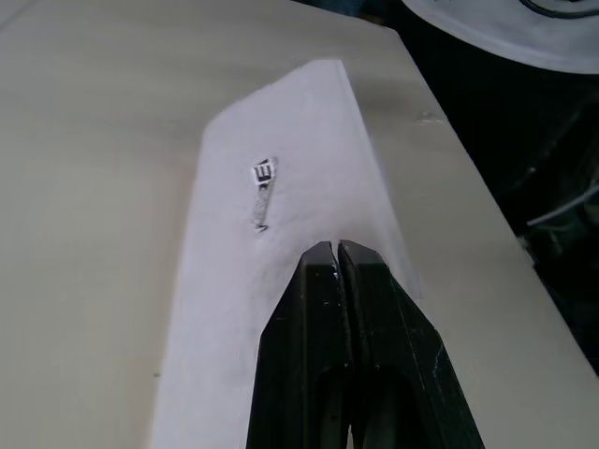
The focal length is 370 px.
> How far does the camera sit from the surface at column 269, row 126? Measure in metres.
roughly 0.177 m
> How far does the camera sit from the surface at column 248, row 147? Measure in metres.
roughly 0.176 m
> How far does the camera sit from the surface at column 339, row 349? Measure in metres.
roughly 0.060 m
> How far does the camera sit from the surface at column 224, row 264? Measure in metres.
roughly 0.145 m
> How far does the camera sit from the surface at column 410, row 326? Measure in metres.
roughly 0.065 m
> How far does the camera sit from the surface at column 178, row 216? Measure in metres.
roughly 0.192 m
